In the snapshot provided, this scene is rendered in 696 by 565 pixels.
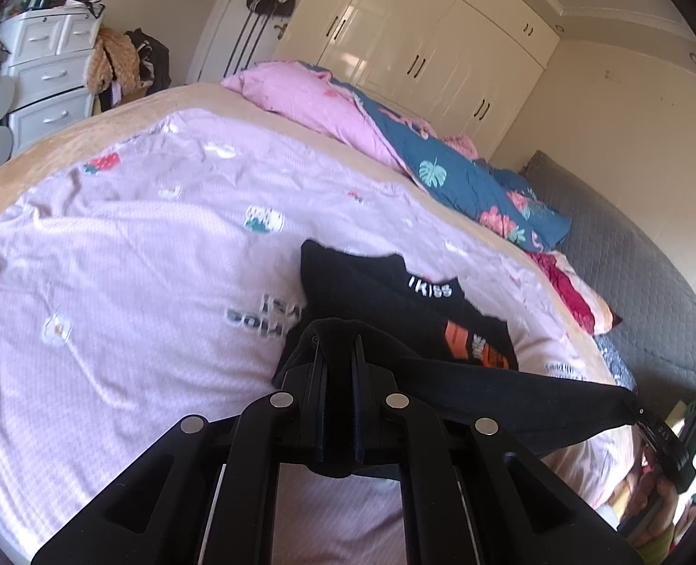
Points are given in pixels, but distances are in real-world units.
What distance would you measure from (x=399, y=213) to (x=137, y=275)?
597 millimetres

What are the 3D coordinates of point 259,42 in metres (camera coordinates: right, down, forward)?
(-0.921, -2.566, 2.159)

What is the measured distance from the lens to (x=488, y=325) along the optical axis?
48.4 cm

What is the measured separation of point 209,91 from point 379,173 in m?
0.786

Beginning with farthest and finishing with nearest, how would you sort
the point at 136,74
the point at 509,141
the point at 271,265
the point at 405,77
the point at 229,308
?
1. the point at 509,141
2. the point at 405,77
3. the point at 136,74
4. the point at 271,265
5. the point at 229,308

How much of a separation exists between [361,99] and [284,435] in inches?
51.25

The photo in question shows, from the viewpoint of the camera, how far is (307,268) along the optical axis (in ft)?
1.171

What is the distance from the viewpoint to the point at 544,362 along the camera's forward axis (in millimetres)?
522

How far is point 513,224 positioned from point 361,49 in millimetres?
2042

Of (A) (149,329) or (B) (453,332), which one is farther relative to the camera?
(B) (453,332)

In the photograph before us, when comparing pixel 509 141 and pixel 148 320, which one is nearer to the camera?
pixel 148 320

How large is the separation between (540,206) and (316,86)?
1260 millimetres

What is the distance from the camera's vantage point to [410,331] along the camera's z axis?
14.42 inches

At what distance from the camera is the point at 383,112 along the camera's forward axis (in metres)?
1.068

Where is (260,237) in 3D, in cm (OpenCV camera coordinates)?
(-11.5, -5.9, 36.5)

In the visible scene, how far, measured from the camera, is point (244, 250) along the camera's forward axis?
0.334m

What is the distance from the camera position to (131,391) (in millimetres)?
162

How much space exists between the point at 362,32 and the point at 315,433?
9.203 feet

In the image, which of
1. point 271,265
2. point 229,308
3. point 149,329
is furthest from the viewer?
point 271,265

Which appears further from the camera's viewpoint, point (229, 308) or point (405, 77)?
point (405, 77)

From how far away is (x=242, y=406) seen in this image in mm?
210

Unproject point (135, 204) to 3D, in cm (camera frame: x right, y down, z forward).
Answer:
(-25.9, -9.4, 27.1)

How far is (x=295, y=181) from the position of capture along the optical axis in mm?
531
